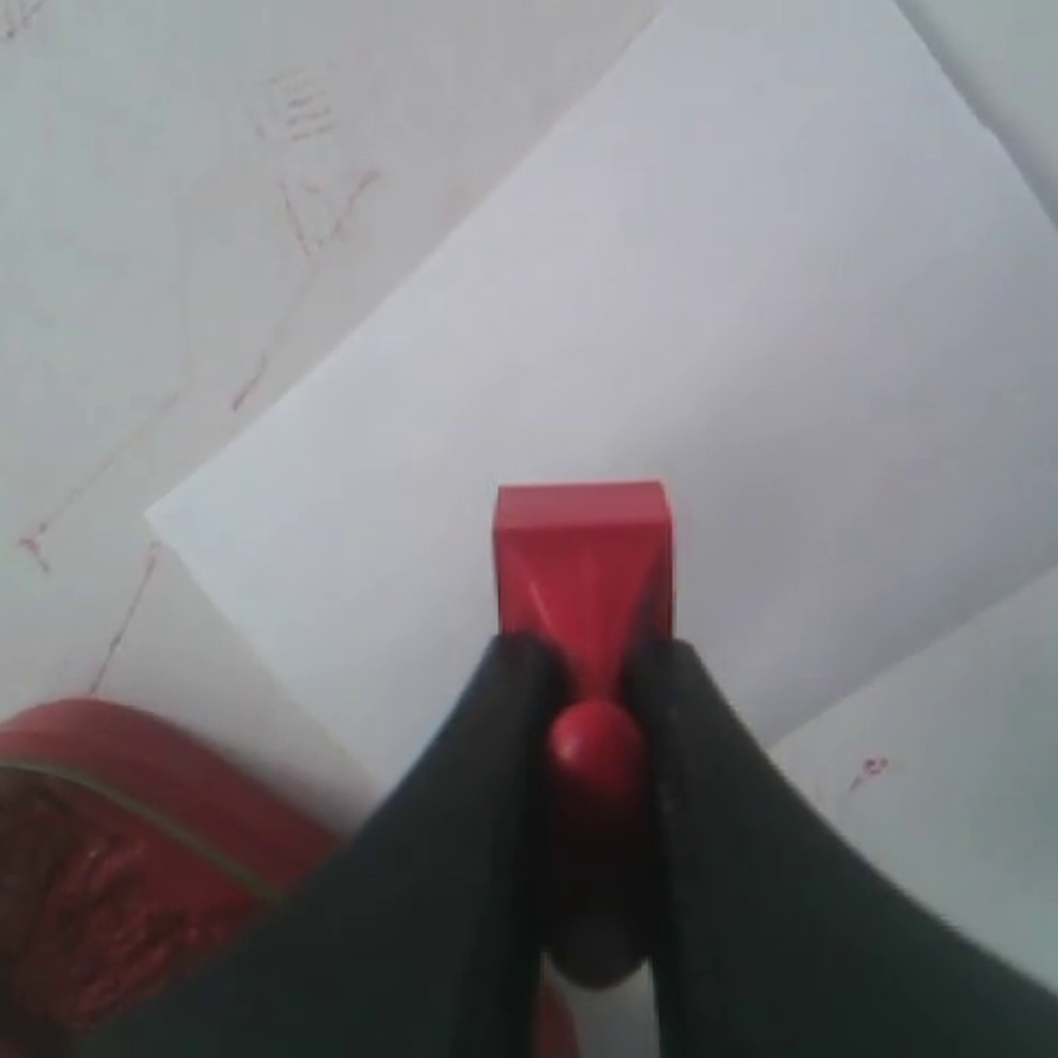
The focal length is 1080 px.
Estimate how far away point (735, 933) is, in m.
0.068
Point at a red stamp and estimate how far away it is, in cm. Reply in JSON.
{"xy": [583, 565], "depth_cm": 11.2}
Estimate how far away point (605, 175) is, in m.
0.167
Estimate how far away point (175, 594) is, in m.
0.184
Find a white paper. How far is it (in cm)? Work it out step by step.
Location: (765, 353)
Opposite edges: (274, 673), (1025, 183)
Size in the image = √((1025 − 274)² + (673 − 183)²) = 897 px
Real size ≈ 14.5 cm
Distance = focal length × real size / size in the image = 1080 × 14.5 / 897 = 17.5 cm
